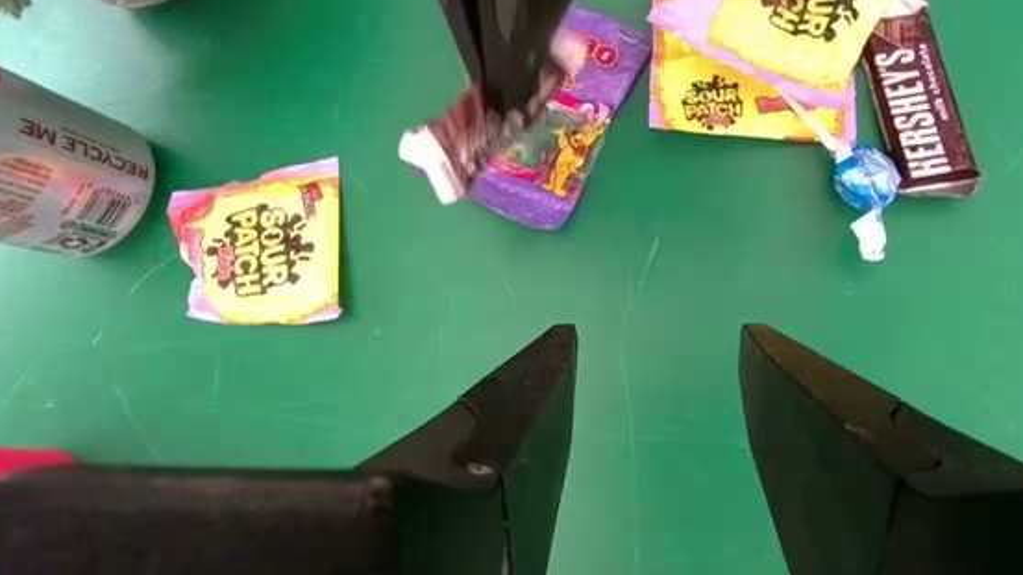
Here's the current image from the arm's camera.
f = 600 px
Hey, how wide's the brown bar at [922, 130]? 2.8 centimetres.
The brown bar at [922, 130] — depth? 21.8 centimetres.
